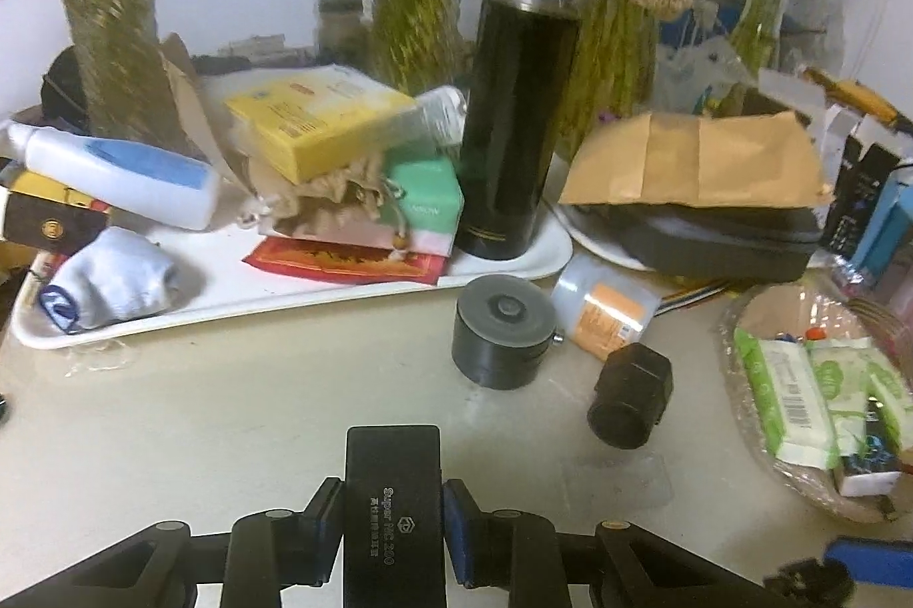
[INFO] shallower of the white tray at (x=279, y=288) and the orange label at (x=603, y=315): the orange label
[INFO] the flat black rectangular block at (x=394, y=521) or the grey-topped black cylinder at (x=503, y=331) farther away: the grey-topped black cylinder
[INFO] camera depth of the tall black flask at (x=516, y=108): 10.7 inches
[INFO] the grey-topped black cylinder at (x=503, y=331) → the flat black rectangular block at (x=394, y=521) length: 6.2 inches
